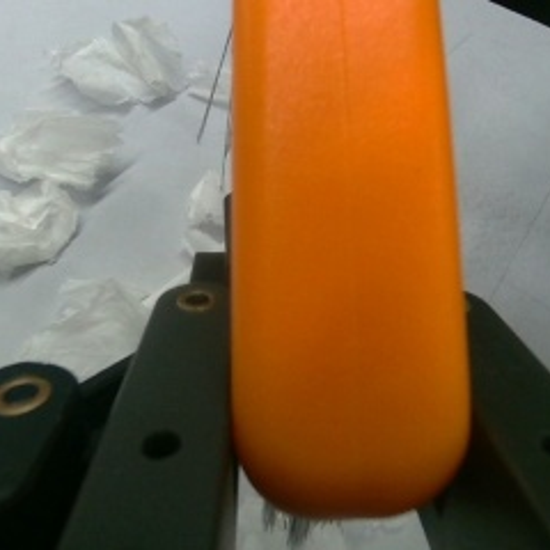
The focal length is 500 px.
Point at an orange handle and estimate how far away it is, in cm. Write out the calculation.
Position in the image: (351, 406)
Edge pixels: (232, 258), (457, 258)
Span in pixels = 457 - 232 = 225 px
Real span ≈ 2.9 cm
Depth = focal length · real span / span in pixels = 500 · 2.9 / 225 = 6.4 cm
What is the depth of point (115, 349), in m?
0.166
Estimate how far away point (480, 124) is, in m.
0.272
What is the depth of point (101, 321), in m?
0.169
